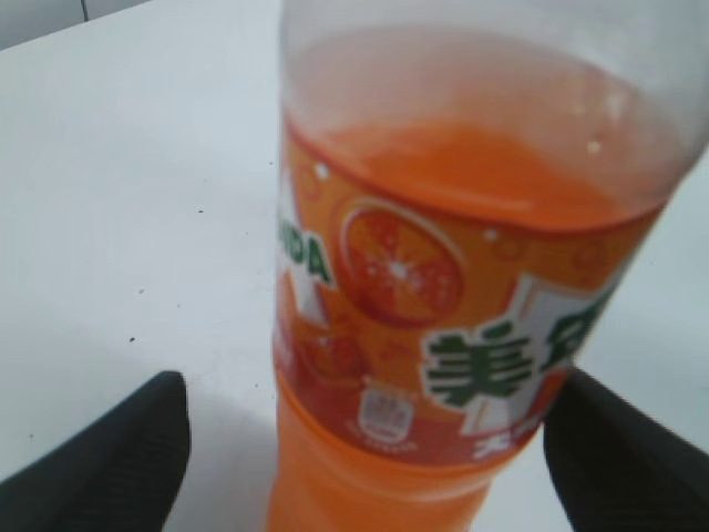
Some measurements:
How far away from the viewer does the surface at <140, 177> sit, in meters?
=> approximately 0.326 m
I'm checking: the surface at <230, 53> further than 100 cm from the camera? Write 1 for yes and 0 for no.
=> 0
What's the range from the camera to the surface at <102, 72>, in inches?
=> approximately 16.3 in
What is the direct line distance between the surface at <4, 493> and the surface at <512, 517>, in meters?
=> approximately 0.176 m
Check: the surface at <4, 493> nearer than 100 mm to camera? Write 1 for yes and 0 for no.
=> 1
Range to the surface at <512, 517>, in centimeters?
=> approximately 20.1 cm
